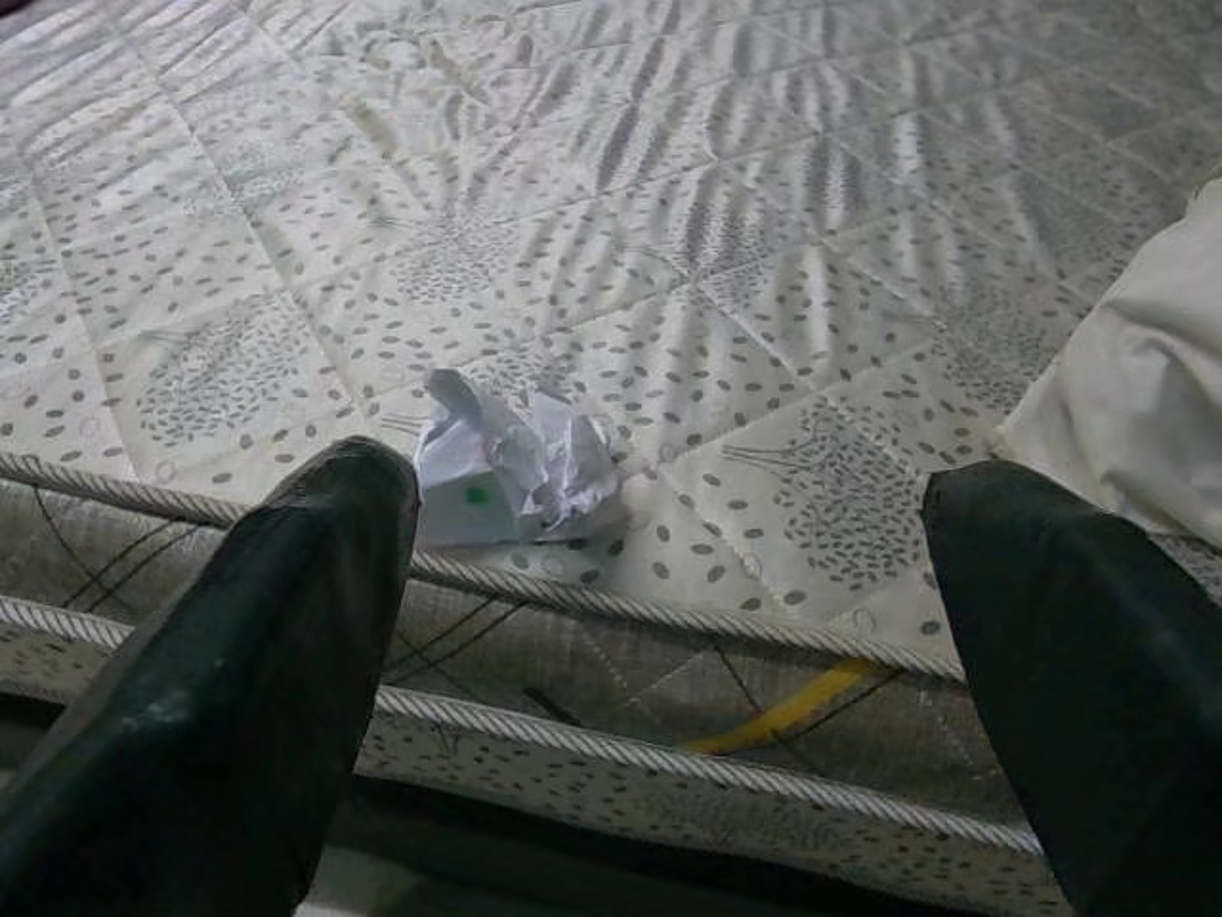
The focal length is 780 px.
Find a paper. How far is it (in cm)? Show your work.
Location: (506, 476)
Opposite edges: (416, 458), (609, 453)
Apparent size = √((609 − 416)² + (458 − 453)²) = 193 px
Actual size ≈ 7.4 cm
Depth = focal length × actual size / apparent size = 780 × 7.4 / 193 = 29.9 cm
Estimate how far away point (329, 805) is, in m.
0.075
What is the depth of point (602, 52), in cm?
64.5
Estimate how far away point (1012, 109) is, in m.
0.622
